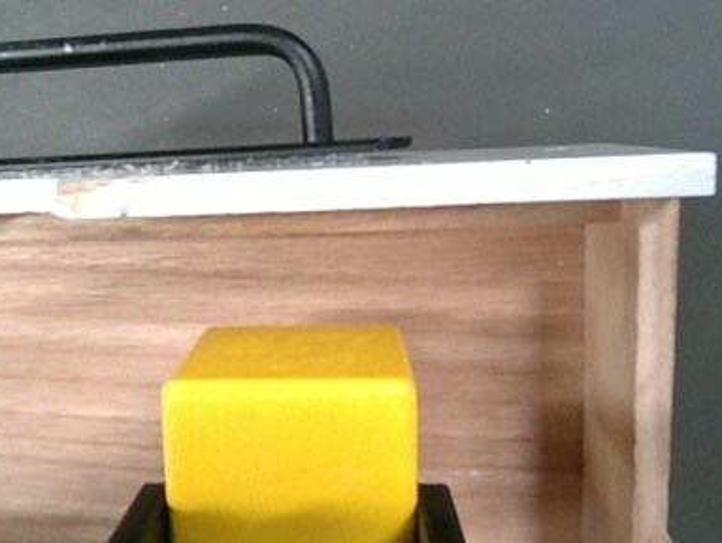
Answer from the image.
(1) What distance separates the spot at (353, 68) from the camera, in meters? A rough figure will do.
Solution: 0.33 meters
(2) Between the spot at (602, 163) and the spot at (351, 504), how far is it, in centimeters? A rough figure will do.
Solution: 9 centimeters
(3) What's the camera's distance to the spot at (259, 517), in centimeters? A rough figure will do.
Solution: 14 centimeters
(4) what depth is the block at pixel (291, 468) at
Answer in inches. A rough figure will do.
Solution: 5 inches
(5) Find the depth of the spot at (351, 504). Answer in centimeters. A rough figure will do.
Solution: 14 centimeters
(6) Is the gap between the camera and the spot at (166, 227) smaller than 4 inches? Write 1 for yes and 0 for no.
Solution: 0
